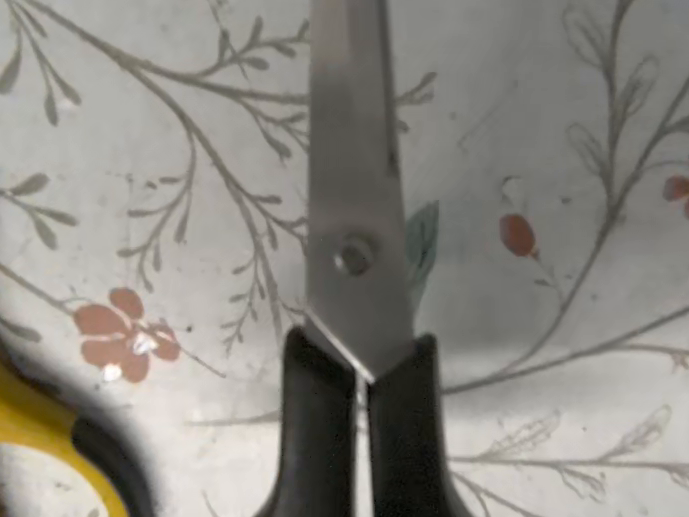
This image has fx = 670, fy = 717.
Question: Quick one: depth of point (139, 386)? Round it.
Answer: about 14 cm

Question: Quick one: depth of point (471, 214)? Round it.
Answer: about 12 cm

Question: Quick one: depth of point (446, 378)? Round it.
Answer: about 13 cm

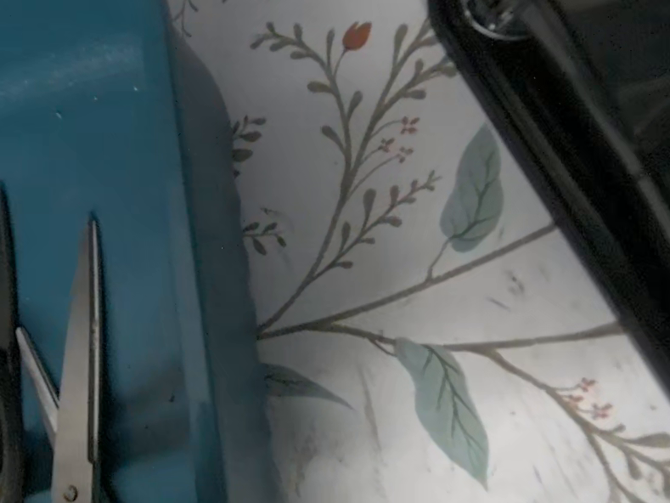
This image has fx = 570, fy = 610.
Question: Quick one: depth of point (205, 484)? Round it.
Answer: about 10 cm

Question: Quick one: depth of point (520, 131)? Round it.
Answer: about 15 cm

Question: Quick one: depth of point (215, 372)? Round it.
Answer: about 10 cm

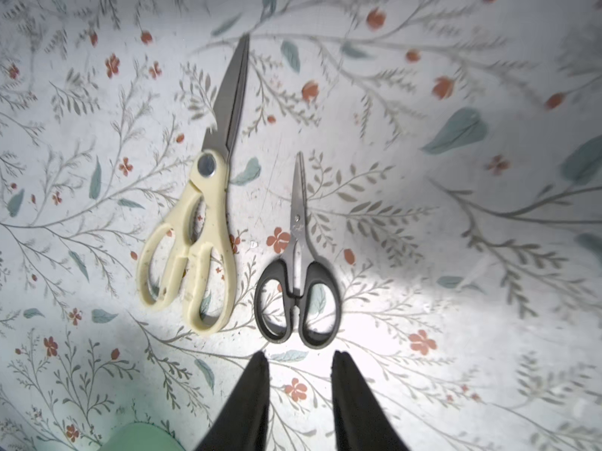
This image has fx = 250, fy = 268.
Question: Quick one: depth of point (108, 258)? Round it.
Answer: about 22 cm

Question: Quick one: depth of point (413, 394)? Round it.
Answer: about 15 cm

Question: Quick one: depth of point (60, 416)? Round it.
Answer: about 25 cm

